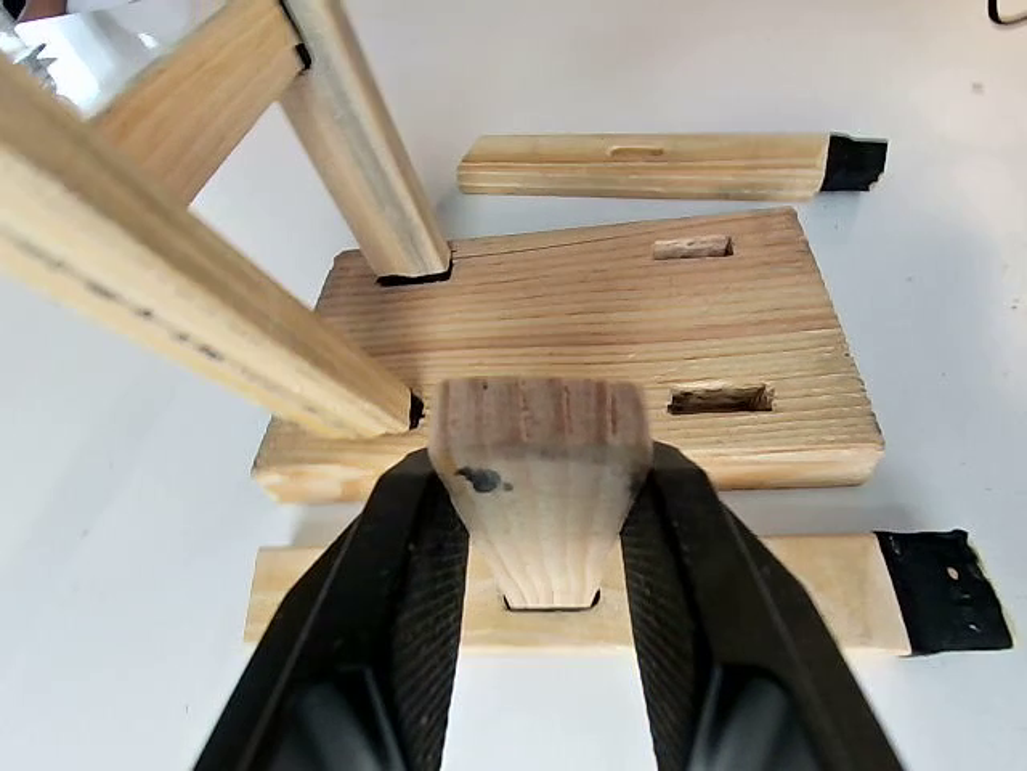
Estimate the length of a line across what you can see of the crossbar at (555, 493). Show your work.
Real size ≈ 3.0 cm
Edges: (450, 493), (636, 493)
Size in pixels = 636 - 450 = 186 px
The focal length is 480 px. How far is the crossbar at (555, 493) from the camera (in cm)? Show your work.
Distance = focal length · real size / size in pixels = 480 · 3.0 / 186 = 7.7 cm
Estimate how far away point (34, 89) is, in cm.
8.0
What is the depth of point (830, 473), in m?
0.16
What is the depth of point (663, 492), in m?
0.07
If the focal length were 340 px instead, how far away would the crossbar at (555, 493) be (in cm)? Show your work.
Distance = focal length · real size / size in pixels = 340 · 3.0 / 186 = 5.5 cm
